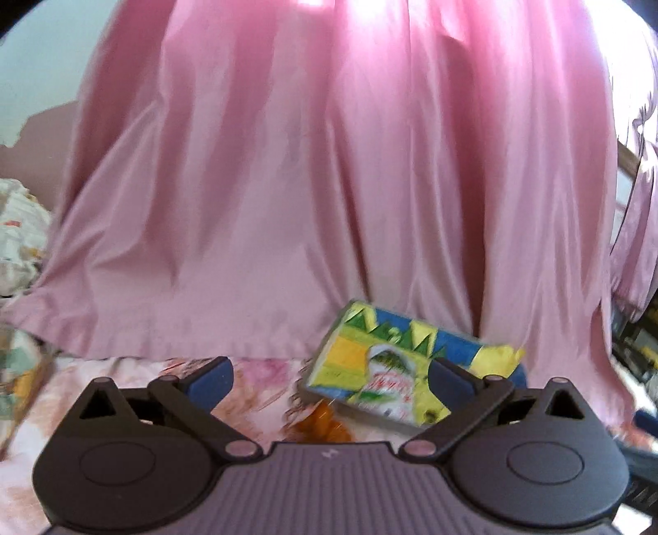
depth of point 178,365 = 14.7 inches
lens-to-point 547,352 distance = 19.7 inches
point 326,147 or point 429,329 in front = Point 326,147
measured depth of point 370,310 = 22.9 inches
